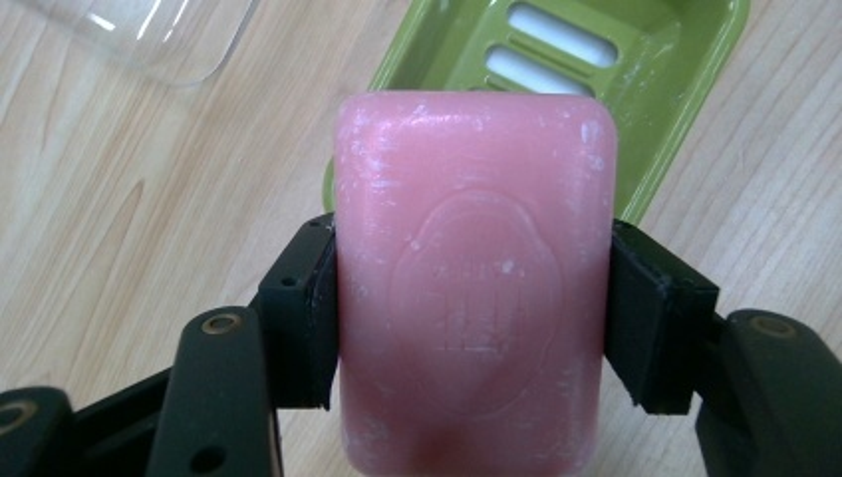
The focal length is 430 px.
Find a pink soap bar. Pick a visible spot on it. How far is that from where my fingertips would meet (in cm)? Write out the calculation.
Where the fingertips would meet: at (457, 267), depth ≈ 11.4 cm
Pink soap bar: at (475, 171), depth ≈ 6.9 cm
Ahead = object depth - fingertip depth = 6.9 - 11.4 = -4.5 cm
Right of the fingertips ≈ -0.1 cm
Down from the fingertips ≈ -1.8 cm
Distance = √(ahead² + right² + down²) = √((-4.5)² + (-0.1)² + (-1.8)²) = 4.8 cm
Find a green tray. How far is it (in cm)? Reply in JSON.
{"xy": [664, 40], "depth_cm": 14.4}
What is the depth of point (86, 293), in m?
0.186
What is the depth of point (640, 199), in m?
0.129
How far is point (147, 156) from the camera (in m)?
0.184
